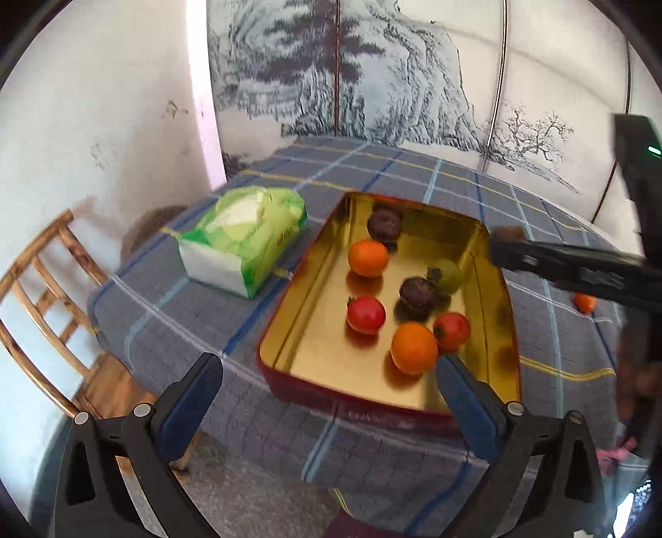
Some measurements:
Question: Quick one: how much further out is the green tissue pack @ <244, 238> than the orange @ <414, 349>? Answer in cm.
Answer: 4.6

Question: the green tomato @ <448, 276> further from lens than the red tomato @ <452, 331>
Answer: yes

Question: nearer the camera? the spot at <411, 337> or the dark brown fruit @ <419, 295>
Answer: spot at <411, 337>

Question: camera to the spot at <331, 316> distance pls
Answer in cm.
Answer: 22.2

Question: Which has more distance from the camera: the spot at <381, 444> or the checked tablecloth @ <186, 327>?
Answer: checked tablecloth @ <186, 327>

